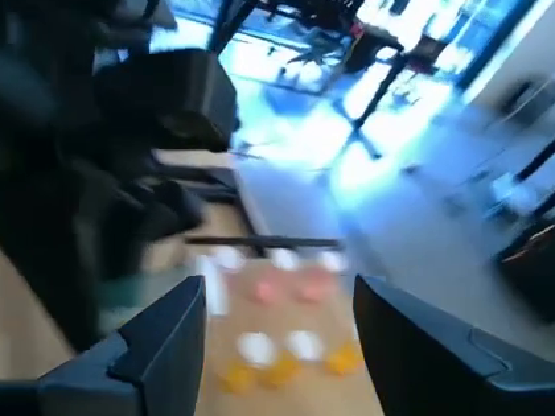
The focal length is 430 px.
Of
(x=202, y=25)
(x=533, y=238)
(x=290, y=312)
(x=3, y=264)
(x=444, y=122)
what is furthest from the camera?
(x=444, y=122)

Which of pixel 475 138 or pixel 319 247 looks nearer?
pixel 319 247

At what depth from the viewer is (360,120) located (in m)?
3.391

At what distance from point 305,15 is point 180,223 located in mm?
2207

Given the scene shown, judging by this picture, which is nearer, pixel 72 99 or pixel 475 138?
pixel 72 99

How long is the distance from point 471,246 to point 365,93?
159.9cm

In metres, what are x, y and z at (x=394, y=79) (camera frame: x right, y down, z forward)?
(0.808, -0.892, 3.072)

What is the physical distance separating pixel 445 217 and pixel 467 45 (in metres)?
2.602

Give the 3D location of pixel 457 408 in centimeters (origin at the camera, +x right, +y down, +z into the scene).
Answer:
(2.7, 3.1, 6.6)

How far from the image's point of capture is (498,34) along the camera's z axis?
4.597 meters

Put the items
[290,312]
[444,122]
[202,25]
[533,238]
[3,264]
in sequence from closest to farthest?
[290,312] → [3,264] → [533,238] → [202,25] → [444,122]

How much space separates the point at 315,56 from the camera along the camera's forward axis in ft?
12.037

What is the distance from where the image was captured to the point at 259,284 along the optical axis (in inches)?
18.08

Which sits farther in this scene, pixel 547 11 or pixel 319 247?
pixel 547 11

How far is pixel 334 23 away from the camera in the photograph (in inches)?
88.95

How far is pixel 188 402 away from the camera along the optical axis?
0.082 metres

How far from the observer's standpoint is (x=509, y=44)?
459.4 centimetres

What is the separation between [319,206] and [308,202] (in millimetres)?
64

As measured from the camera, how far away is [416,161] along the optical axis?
338.6 centimetres

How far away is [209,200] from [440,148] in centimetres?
343.2

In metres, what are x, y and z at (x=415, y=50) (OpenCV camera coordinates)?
(0.813, -0.932, 2.624)

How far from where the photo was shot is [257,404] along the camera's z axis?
36.0 centimetres

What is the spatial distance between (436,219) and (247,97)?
151.2 cm
